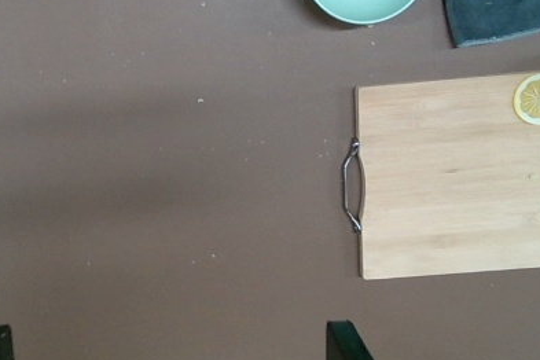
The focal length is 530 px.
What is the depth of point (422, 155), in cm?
61.3
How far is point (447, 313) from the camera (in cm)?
66.2
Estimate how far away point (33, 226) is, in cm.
65.6
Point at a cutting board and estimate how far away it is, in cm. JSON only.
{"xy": [465, 180], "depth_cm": 61.8}
